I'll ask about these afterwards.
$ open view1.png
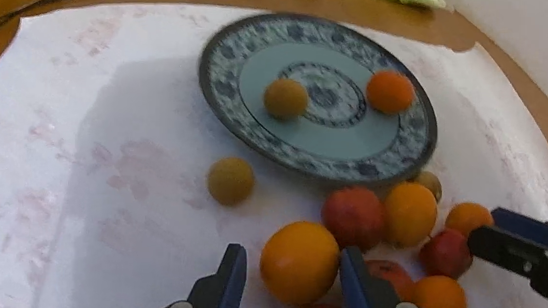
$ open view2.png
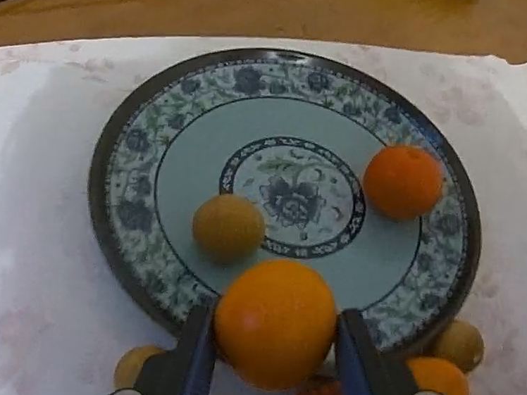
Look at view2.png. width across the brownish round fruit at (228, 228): 2.8 centimeters
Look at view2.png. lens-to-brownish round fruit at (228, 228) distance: 15.7 centimeters
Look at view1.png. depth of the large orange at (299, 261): 10.8 centimeters
